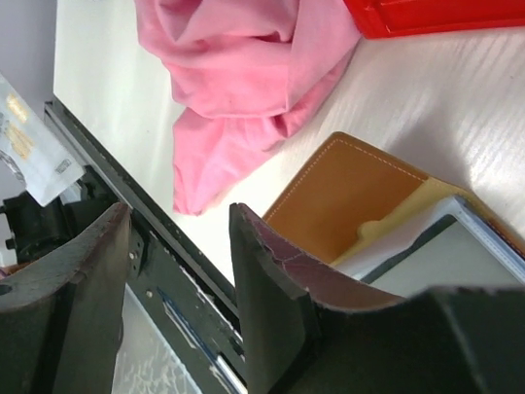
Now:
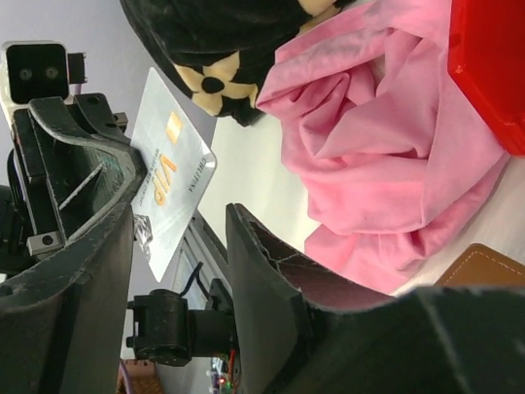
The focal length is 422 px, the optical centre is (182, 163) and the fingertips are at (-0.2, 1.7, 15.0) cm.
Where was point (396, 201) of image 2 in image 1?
[260, 85]
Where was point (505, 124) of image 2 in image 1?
[365, 8]
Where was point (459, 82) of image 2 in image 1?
out of view
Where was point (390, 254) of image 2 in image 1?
[256, 137]
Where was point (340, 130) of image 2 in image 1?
[202, 14]
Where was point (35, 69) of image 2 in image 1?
out of view
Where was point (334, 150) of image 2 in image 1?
[197, 35]
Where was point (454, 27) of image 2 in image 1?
out of view
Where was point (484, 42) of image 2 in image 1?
out of view
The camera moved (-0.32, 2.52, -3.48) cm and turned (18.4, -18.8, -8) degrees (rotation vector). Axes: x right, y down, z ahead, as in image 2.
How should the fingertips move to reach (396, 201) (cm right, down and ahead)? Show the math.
Match in image 1: (260, 85)
Lens distortion: small
Without the rotation = (260, 85) rotated by (-18.4, 18.8, 8) degrees = (420, 245)
Parallax in y = 245 - 201 = 44 px
Pixels from centre = 245 - 163 = 82 px
Depth = (focal length * move down - pixels from centre * move ahead) / parallax = (422 * 2.52 - 82 * (-3.48)) / 44 = (1063.44 - (-285.36)) / 44 = 1348.8 / 44 = 30.7 cm
Right of the camera = (x - centre x) * depth / focal length = (396 - 182) * 30.7 / 422 = 15.6 cm
Down from the camera = (y - centre y) * depth / focal length = (201 - 163) * 30.7 / 422 = 2.8 cm
Offset = (right, down, depth) - fingertips = (15.6, 2.8, 30.7) - (-0.2, 1.7, 15.0) = (15.8, 1.1, 15.7) cm
Between the fingers? no
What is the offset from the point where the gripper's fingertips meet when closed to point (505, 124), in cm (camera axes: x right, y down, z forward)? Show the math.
Match in image 1: (365, 8)
Lens distortion: small
Without the rotation = (365, 8) rotated by (-18.4, 18.8, 8) degrees = (561, 174)
Parallax in x = 561 - 505 = 56 px
Pixels from centre = 561 - 182 = 379 px
Depth = (focal length * move right - pixels from centre * move ahead) / parallax = (422 * (-0.32) - 379 * (-3.48)) / 56 = (-135.04 - (-1318.92)) / 56 = 1183.88 / 56 = 21.1 cm
Right of the camera ~ 16.3 cm
Down from the camera ~ -2.0 cm
Offset = (right, down, depth) - fingertips = (16.3, -2.0, 21.1) - (-0.2, 1.7, 15.0) = (16.5, -3.7, 6.1) cm
Between the fingers? no
